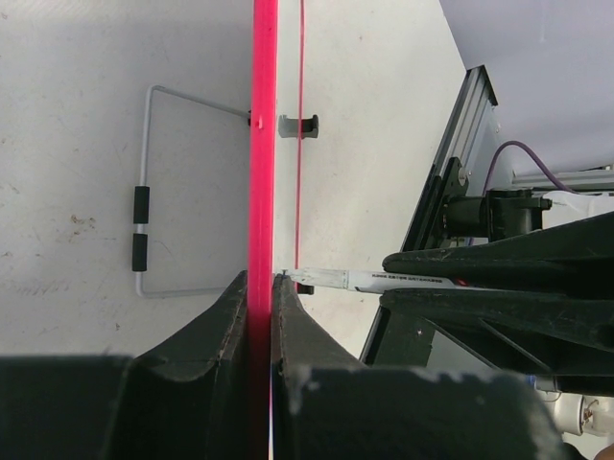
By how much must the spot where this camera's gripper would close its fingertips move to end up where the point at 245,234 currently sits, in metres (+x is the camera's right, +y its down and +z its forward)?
(-0.039, -0.015, 0.217)

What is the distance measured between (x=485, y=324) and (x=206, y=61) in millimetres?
281

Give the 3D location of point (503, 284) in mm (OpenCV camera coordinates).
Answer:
(81, 23, 178)

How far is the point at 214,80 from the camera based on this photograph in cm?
33.8

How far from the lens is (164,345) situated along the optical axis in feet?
0.274

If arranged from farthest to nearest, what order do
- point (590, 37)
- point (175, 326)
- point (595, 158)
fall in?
point (595, 158) → point (590, 37) → point (175, 326)

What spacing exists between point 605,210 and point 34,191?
580 mm

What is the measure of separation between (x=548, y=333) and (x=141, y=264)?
24.6cm

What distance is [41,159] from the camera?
0.792 ft

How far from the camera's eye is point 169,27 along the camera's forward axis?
306 millimetres

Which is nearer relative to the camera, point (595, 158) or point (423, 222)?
point (423, 222)

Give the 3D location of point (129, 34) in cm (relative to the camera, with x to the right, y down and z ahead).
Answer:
(-12.4, -13.7, 28.3)

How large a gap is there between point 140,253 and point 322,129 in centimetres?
24.0

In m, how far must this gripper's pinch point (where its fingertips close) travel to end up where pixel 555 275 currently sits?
0.114

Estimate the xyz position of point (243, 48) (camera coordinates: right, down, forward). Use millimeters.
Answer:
(-56, -159, 361)

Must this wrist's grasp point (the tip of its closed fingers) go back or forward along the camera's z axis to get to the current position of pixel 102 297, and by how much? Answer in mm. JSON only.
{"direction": "forward", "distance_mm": 122}

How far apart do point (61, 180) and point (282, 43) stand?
0.245 m

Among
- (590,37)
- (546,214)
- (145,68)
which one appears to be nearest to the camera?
(145,68)

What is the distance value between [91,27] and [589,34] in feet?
2.323

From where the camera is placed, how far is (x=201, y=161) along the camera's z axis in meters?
0.330

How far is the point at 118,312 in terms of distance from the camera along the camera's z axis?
0.279m

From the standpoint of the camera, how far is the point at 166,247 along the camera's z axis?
30.7 centimetres

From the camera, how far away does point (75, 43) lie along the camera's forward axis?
25.5 centimetres

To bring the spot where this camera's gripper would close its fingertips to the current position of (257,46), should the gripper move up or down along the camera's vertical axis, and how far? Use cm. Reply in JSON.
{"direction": "up", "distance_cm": 6.6}

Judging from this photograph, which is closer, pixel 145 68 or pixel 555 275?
pixel 555 275

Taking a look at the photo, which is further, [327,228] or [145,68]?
[327,228]

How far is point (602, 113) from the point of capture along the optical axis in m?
0.755
